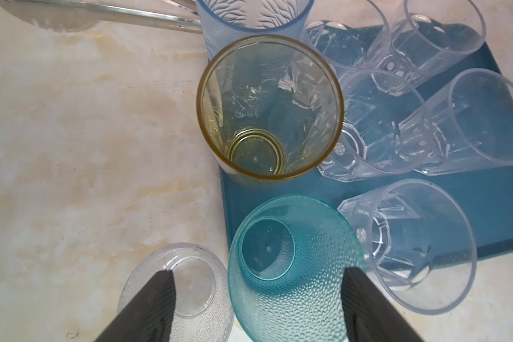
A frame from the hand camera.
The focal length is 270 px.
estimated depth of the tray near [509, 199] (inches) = 12
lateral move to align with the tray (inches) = 12 right
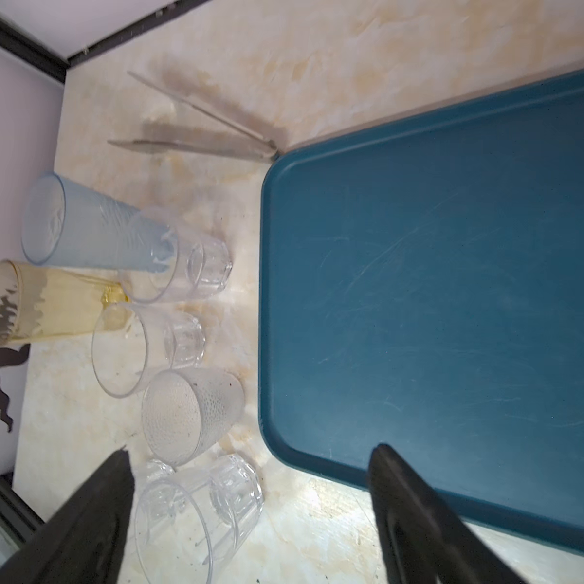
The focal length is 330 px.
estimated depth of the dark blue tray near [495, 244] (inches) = 9
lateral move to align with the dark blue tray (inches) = 7 right
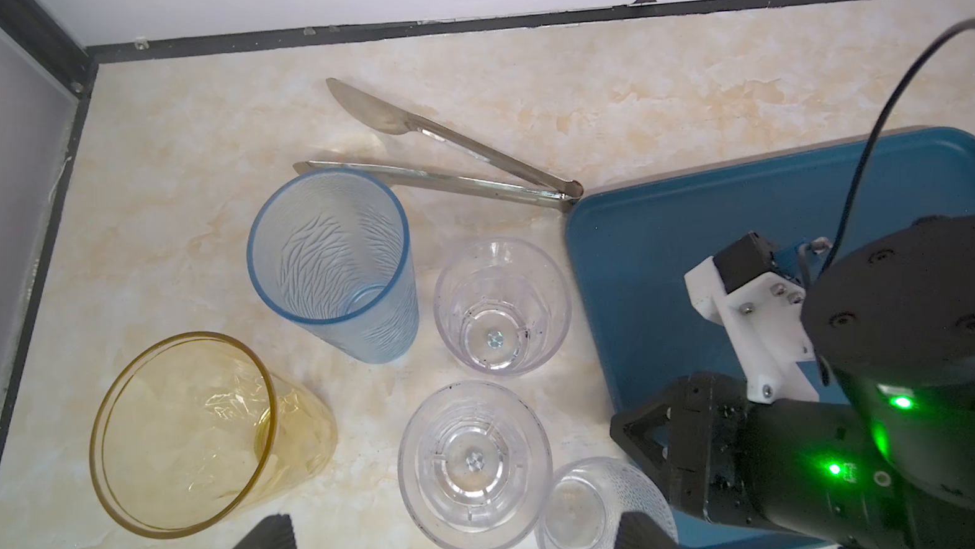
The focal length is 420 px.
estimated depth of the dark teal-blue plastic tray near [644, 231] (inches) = 14
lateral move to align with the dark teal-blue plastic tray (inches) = 7 right
